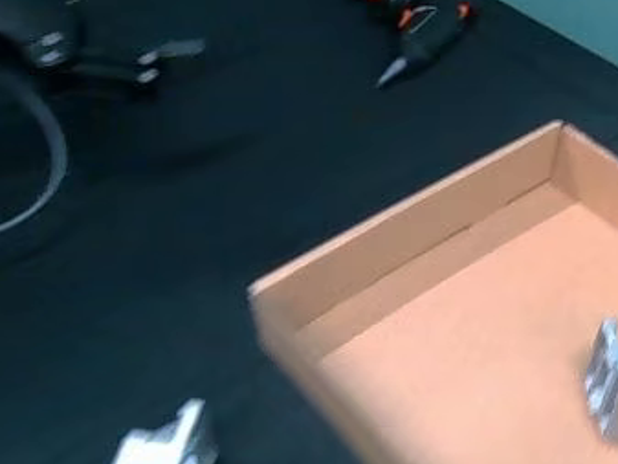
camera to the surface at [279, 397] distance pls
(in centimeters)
About 32.7 cm
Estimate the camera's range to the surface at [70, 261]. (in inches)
About 15.5 in
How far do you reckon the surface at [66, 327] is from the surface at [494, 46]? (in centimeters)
About 35.5 cm
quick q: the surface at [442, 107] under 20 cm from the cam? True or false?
False
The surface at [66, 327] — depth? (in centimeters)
About 36.3 cm
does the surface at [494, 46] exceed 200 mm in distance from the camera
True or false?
True
